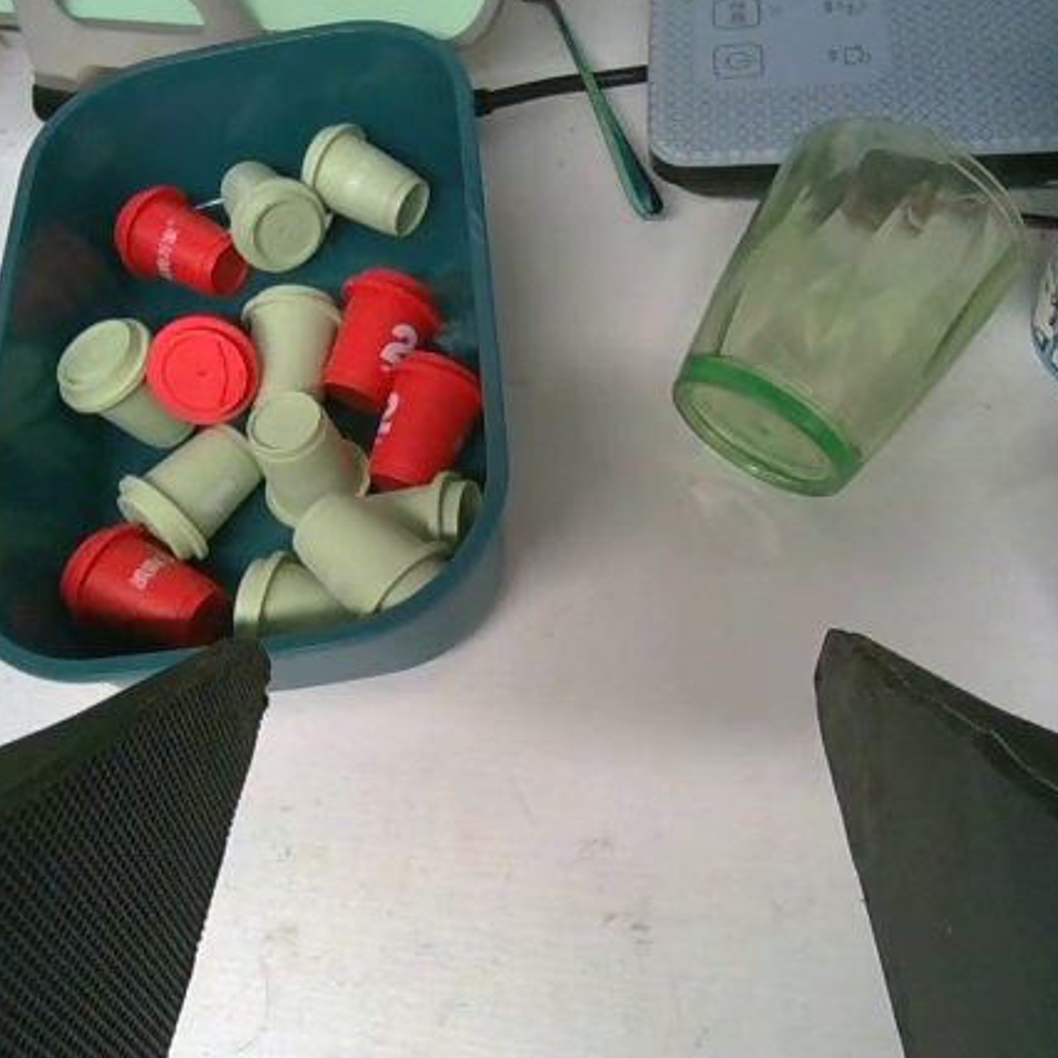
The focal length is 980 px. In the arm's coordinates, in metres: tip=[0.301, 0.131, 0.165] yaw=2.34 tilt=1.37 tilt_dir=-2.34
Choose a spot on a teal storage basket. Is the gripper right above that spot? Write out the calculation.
Teal storage basket: pixel (172, 120)
Where the gripper would land: (603, 852)
Gap right in the picture ≈ -0.153 m
Gap up in the picture ≈ 0.265 m
Picture right, in the arm's axes = (cos(yaw), sin(yaw)) = (cos(2.34), sin(2.34)) = (-0.696, 0.718)
Picture up, in the arm's axes = (-sin(yaw), cos(yaw)) = (-0.718, -0.696)
Move = gap right × picture right + gap up × picture up = -0.153 × (-0.696, 0.718) + 0.265 × (-0.718, -0.696) = (-0.084, -0.294) m
Target = tip + move = (0.301, 0.131) + (-0.084, -0.294) = (0.217, -0.163) m
Distance to move = √((-0.084)² + (-0.294)²) = 0.306 m
Lined up (within 0.02 m)? 0.306 ≥ 0.02, so no
